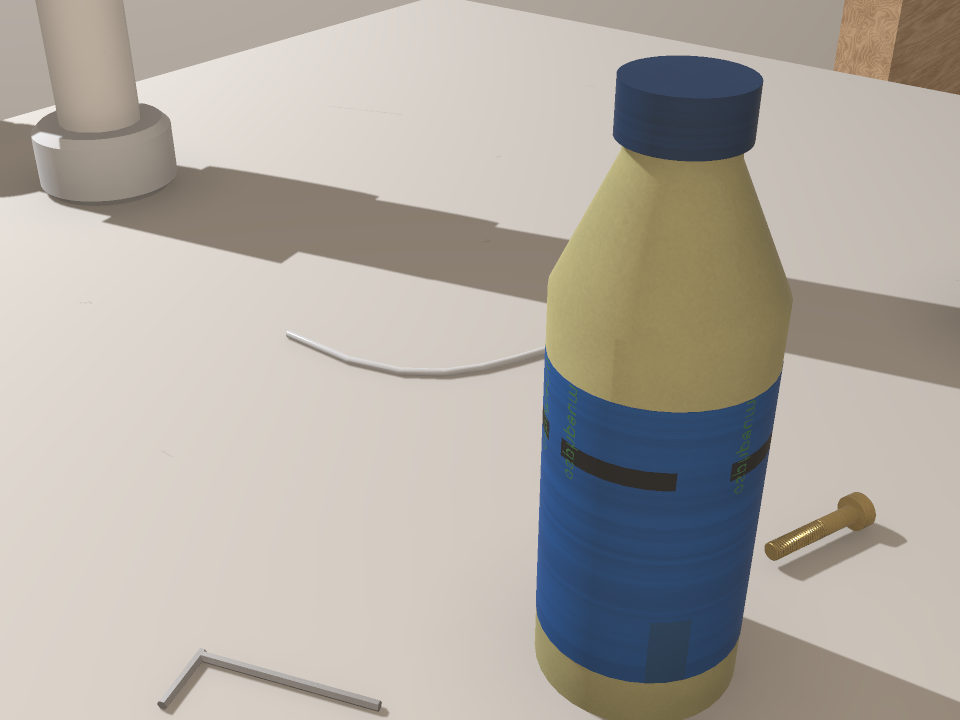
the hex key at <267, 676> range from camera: 0.307 meters
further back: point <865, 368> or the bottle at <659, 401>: Point <865, 368>
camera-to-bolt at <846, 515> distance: 0.357 meters
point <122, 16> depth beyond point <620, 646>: 0.284 meters
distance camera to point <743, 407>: 0.251 meters
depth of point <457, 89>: 0.755 meters
